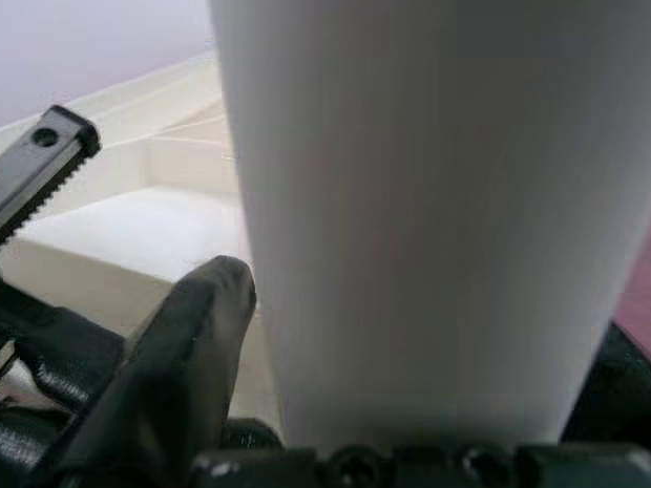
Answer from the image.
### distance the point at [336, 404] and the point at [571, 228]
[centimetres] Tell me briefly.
The distance is about 4.1 cm.

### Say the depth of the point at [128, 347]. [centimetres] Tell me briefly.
Around 6.4 cm.

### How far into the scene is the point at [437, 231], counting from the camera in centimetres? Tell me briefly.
I'd say 5.1 cm.

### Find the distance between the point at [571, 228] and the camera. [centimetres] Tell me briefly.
The camera is 5.1 cm from the point at [571, 228].

